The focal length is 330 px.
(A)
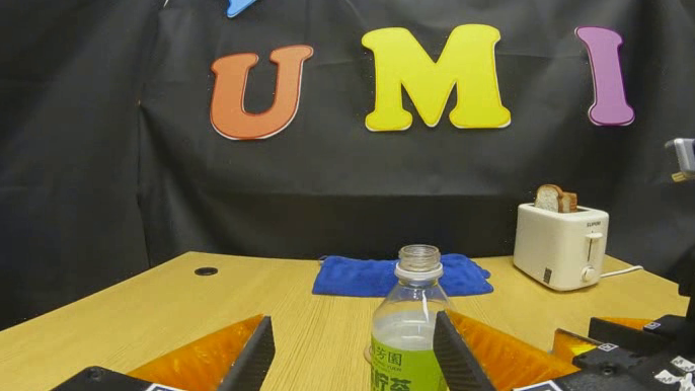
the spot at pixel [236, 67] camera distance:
76.3 centimetres
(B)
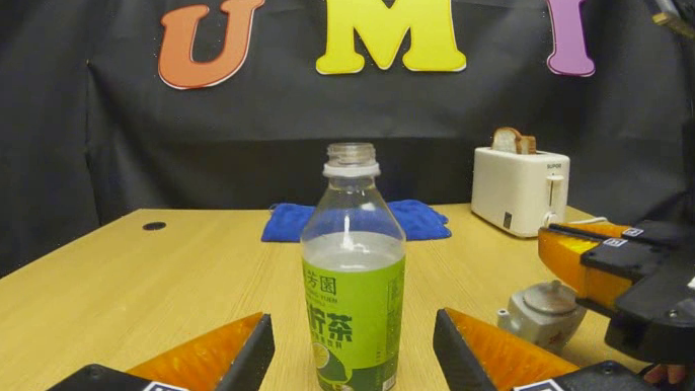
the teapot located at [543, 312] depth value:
18.6 centimetres
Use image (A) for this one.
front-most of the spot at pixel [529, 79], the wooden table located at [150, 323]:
The wooden table located at [150, 323]
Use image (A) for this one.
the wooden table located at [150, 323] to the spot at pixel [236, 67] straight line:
72.2 centimetres
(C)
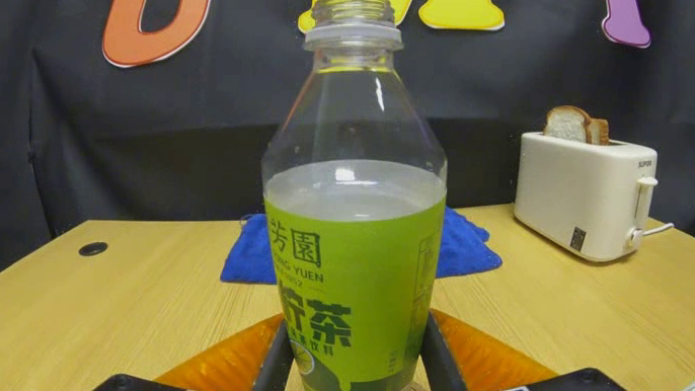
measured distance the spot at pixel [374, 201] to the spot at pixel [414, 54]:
43.8 centimetres
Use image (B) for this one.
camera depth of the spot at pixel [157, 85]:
64.6 centimetres
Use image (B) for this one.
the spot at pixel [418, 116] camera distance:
65.0 centimetres
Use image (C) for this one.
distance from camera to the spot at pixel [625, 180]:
24.7 centimetres
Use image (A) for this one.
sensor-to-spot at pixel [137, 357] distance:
28.1 centimetres
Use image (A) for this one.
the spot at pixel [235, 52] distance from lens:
76.9 centimetres
